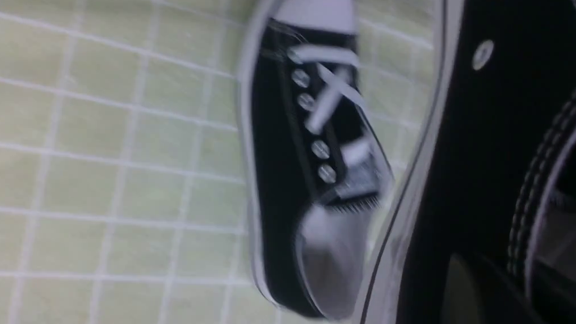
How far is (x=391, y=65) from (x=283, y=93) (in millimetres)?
159

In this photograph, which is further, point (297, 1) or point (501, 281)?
point (297, 1)

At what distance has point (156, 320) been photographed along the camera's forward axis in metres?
0.367

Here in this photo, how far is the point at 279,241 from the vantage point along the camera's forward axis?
0.352 m

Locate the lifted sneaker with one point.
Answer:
[491, 122]

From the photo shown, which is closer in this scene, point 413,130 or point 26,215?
point 26,215

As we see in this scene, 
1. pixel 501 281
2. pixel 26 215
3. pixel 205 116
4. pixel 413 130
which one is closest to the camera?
pixel 501 281

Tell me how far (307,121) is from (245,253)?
12.3 centimetres

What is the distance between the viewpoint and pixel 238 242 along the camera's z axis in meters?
0.397

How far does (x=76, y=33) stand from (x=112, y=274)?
162 millimetres

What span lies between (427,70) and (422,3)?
0.062 m

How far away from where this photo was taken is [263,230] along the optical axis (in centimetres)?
36.0

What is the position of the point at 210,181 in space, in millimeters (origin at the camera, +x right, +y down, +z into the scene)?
(-58, 15, 385)

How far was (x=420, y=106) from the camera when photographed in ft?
1.586

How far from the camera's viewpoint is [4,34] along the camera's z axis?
0.317 m

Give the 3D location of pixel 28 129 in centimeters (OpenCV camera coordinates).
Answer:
(-16.3, -2.1, 32.4)

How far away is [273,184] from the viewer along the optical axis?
0.351 m

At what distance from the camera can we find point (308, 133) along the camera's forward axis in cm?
34.4
